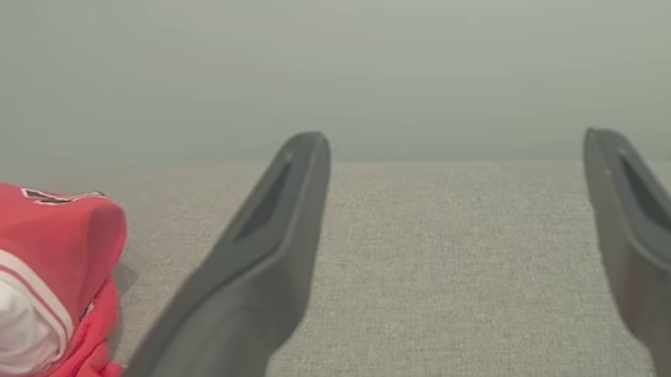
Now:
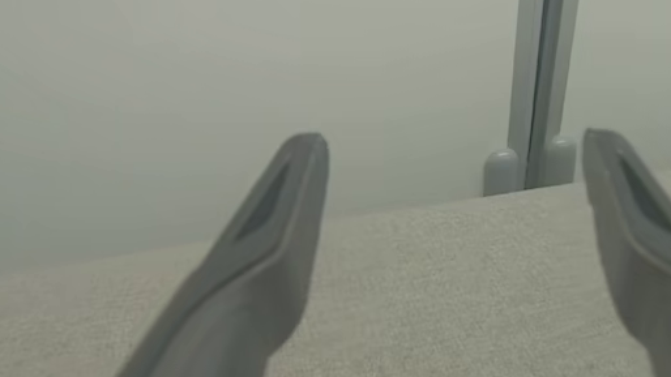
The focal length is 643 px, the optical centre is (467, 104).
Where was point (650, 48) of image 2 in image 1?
out of view
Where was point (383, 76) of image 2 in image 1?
[602, 64]
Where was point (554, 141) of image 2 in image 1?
out of view
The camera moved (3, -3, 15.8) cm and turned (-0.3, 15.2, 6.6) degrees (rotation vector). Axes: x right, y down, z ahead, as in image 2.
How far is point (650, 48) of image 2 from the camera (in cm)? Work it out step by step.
Match in image 1: out of view, so can't triangulate
Depth by eye ≈ 73.2 cm
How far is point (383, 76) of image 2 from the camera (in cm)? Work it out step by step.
Match in image 1: (602, 64)
Lens distortion: small
Corrected for the turn = (602, 64) rotated by (0.3, -15.2, -6.6) degrees = (424, 56)
Shift in x = 424 - 383 = 41 px
Pixels from centre = 424 - 467 = -43 px
Depth = (focal length × move right - pixels from centre × move ahead) / shift = (643 × 3 - (-43) × 15.8) / 41 = (1929 - (-679.4)) / 41 = 2608.4 / 41 = 63.6 cm
